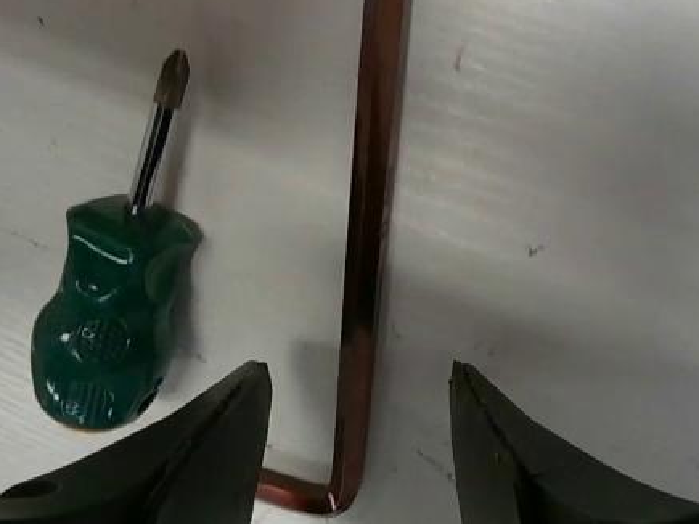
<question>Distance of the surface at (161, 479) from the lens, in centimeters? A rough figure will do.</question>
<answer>8cm</answer>
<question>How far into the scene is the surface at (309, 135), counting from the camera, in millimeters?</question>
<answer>142mm</answer>
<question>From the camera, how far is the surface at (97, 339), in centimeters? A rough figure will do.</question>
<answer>15cm</answer>
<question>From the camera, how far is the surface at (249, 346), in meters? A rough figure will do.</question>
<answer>0.17m</answer>
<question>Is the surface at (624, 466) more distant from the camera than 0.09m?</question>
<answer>yes</answer>
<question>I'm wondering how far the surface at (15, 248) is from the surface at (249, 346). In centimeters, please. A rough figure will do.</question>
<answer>8cm</answer>
